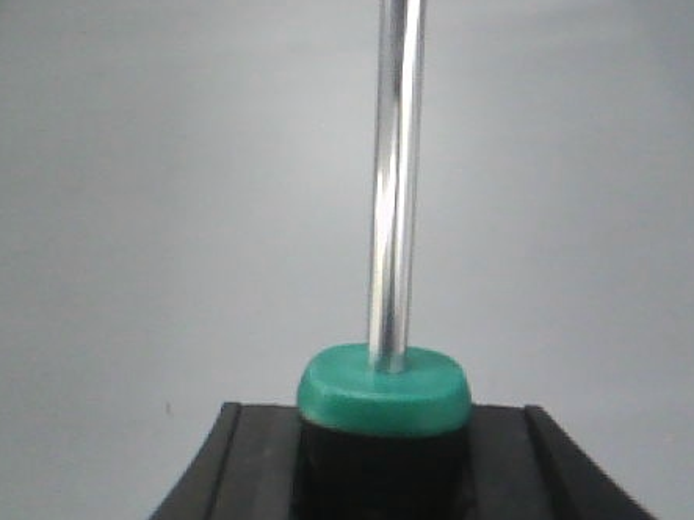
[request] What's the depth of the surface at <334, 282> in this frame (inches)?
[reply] Around 51.1in.
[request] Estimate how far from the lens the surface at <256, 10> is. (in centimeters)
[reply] Around 186.6cm.
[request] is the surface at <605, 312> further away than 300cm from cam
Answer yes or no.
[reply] No.
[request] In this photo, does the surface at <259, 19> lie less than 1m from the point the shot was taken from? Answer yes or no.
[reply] No.
